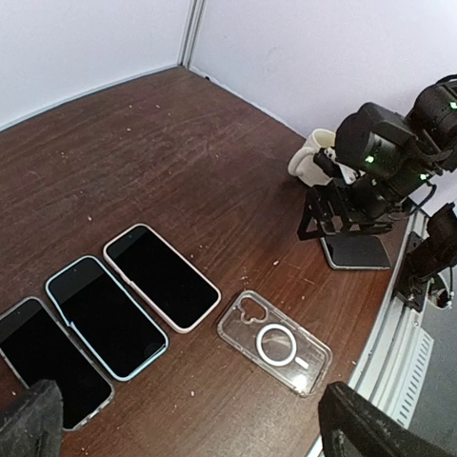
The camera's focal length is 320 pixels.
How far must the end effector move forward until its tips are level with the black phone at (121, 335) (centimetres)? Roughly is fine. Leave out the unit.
20

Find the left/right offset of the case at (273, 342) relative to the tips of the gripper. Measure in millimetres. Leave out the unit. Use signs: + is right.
103

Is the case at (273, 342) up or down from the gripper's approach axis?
down

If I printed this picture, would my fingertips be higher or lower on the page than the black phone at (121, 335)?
Lower

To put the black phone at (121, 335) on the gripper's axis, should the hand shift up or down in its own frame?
down

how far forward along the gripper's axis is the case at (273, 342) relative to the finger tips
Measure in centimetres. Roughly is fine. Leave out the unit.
23

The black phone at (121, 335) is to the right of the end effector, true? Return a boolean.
False

